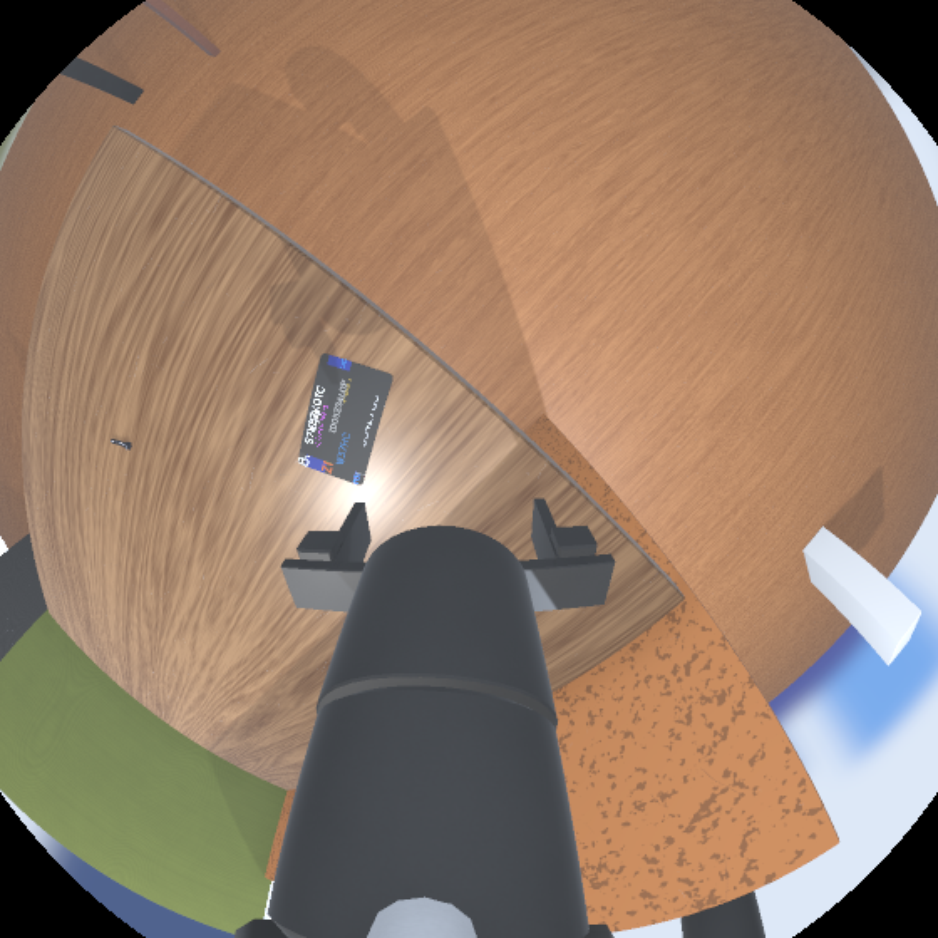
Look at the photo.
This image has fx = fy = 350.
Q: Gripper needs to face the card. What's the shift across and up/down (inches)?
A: 3.0 in to the left and 1.3 in up
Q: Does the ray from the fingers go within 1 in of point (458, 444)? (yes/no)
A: Yes
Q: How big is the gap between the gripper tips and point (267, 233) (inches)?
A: Approximately 9.2 in
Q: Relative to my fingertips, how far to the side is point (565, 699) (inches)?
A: 4.8 in to the right
